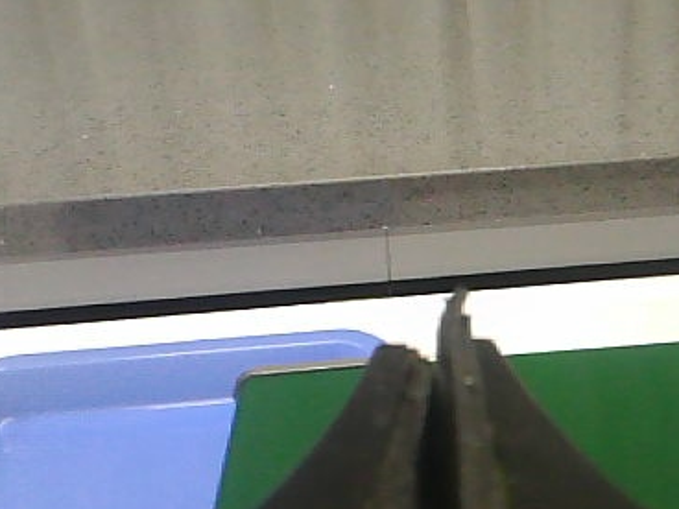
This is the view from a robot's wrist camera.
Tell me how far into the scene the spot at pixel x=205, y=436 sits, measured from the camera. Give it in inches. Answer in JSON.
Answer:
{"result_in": 21}
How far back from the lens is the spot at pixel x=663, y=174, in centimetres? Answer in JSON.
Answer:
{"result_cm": 58}
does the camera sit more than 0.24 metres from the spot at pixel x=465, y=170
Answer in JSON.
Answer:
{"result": true}
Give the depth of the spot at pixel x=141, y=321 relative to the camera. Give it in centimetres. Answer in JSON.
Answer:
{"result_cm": 65}
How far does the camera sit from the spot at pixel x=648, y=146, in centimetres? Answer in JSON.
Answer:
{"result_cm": 60}
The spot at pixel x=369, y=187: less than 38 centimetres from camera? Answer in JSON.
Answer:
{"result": false}
